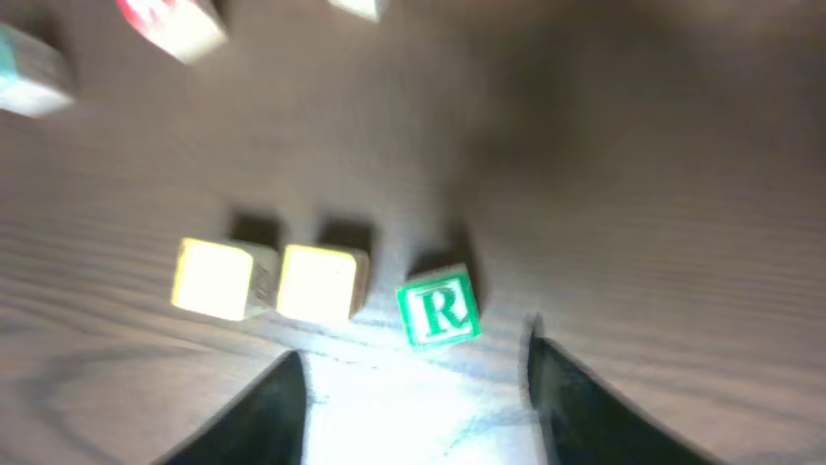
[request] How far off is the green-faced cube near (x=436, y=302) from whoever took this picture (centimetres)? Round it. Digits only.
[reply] 17
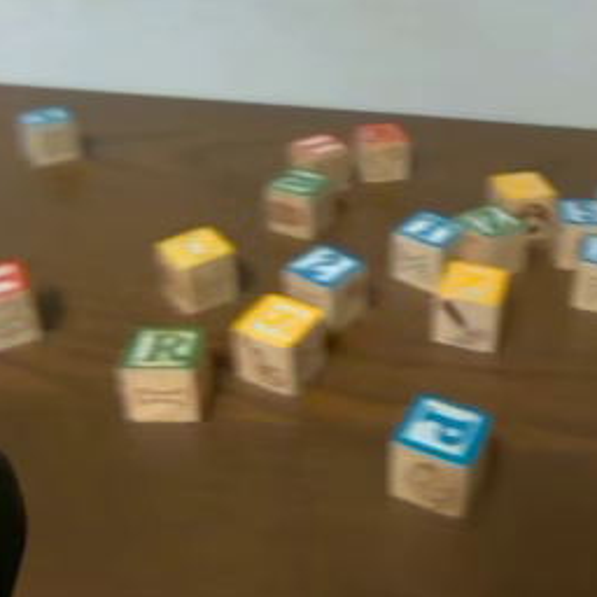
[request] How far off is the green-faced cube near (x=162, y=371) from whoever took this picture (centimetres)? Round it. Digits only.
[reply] 31
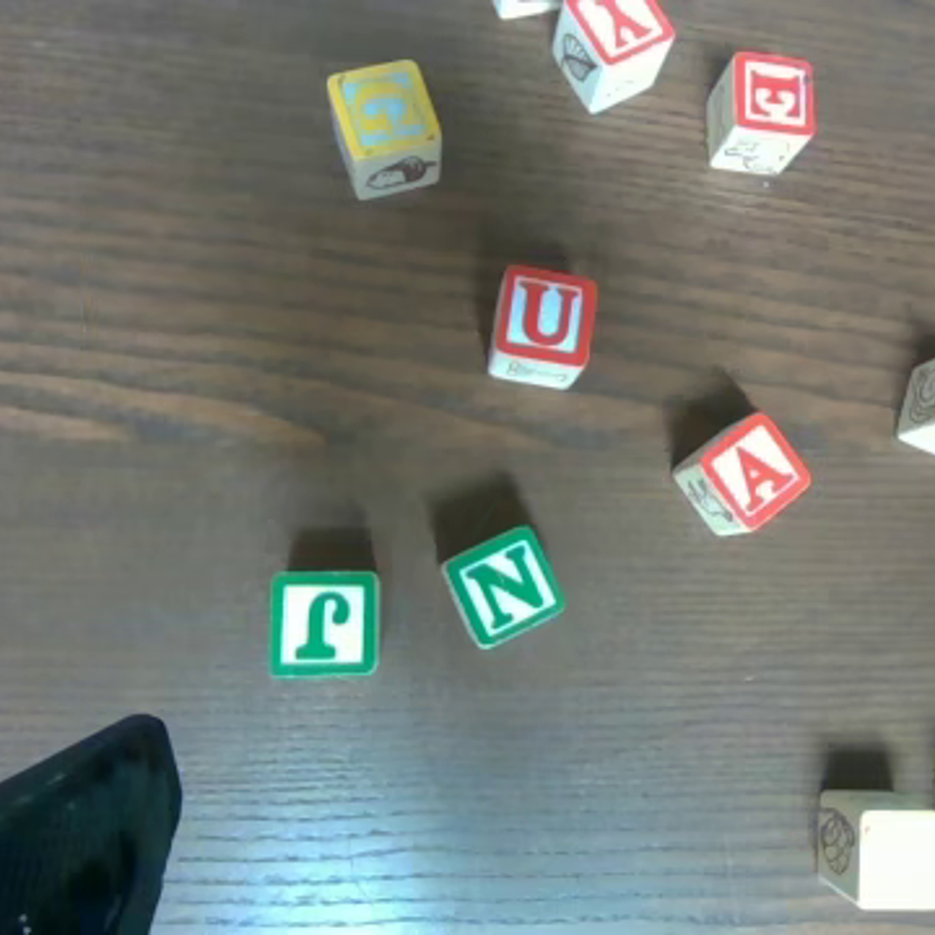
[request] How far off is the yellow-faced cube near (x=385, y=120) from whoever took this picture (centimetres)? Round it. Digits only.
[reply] 27
